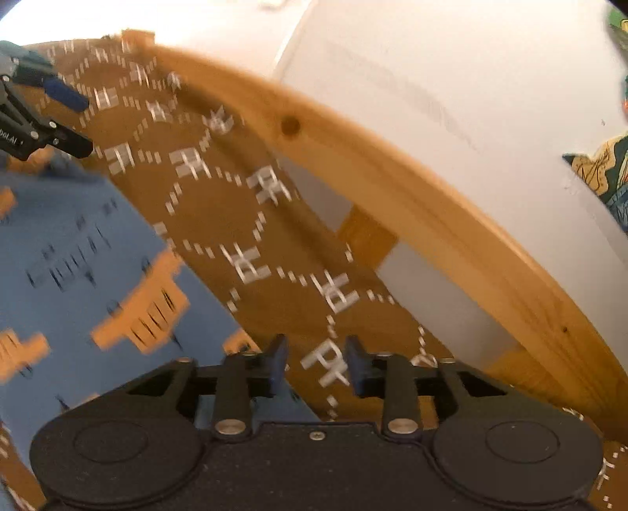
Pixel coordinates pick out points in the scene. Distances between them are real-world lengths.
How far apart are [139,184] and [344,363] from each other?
212 millimetres

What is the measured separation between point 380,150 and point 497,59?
15.3cm

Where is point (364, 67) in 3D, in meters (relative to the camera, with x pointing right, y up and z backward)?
(0.045, 0.204, -0.237)

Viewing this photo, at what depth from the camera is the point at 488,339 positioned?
0.205 meters

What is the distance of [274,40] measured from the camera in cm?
26.6

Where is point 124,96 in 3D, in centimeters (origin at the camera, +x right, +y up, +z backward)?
(-21.4, 19.6, -22.8)

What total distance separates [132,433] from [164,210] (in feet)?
0.634

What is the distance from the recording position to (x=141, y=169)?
0.208 meters

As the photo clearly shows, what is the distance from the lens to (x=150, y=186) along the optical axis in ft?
0.672

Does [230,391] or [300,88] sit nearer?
[230,391]

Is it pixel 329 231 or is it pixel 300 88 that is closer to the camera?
pixel 329 231

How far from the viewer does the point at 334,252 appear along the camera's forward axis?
0.232 metres

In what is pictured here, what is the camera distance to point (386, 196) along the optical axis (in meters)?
0.213

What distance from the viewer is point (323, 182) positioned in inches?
9.38

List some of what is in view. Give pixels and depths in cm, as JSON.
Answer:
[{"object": "white wall", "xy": [451, 79], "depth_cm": 20.2}]

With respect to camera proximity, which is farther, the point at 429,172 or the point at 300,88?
the point at 300,88

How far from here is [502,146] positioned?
20.3cm

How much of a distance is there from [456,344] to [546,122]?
0.213m
